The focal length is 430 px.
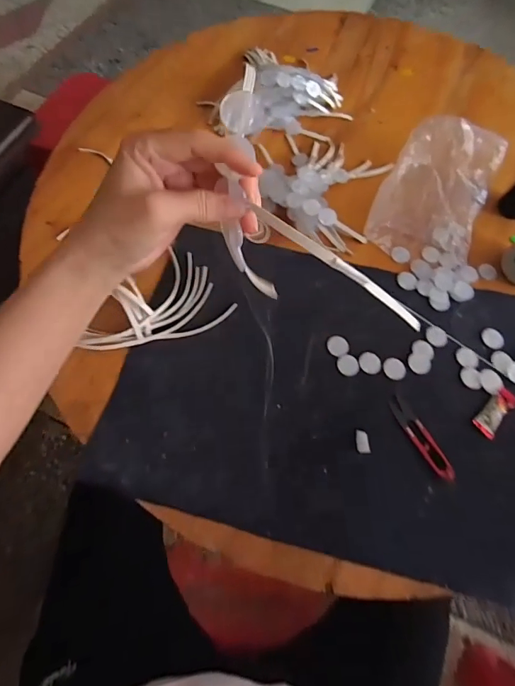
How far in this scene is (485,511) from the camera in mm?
497

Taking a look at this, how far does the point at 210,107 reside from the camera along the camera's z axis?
0.664 m

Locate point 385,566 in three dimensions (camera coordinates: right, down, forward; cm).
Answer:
(13.3, 21.9, 48.0)

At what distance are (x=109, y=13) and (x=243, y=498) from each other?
1.962m

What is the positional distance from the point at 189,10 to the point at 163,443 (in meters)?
1.927

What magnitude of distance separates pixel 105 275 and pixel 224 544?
332mm

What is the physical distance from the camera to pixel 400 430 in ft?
1.707

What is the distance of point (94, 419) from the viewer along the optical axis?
1.723ft

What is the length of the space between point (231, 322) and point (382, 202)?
0.878 ft

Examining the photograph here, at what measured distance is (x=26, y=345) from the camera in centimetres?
27.9

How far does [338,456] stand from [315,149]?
1.459 ft

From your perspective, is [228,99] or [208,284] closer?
[228,99]

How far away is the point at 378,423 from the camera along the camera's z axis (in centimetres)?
52.1

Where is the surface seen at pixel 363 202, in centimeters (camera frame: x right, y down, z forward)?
(16.1, -21.5, 61.4)

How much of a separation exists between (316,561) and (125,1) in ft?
6.957

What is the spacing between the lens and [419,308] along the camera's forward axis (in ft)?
1.874

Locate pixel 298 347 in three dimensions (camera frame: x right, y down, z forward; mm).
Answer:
(54, 0, 551)

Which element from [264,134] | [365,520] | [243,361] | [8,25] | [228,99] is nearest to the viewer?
[228,99]

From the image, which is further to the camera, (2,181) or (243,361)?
(2,181)

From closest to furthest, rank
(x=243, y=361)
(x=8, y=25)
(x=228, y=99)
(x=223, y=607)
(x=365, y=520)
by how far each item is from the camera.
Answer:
(x=228, y=99)
(x=365, y=520)
(x=243, y=361)
(x=223, y=607)
(x=8, y=25)

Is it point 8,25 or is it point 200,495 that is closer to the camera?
point 200,495

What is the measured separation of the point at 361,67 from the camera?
708mm

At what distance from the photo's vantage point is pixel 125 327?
529mm
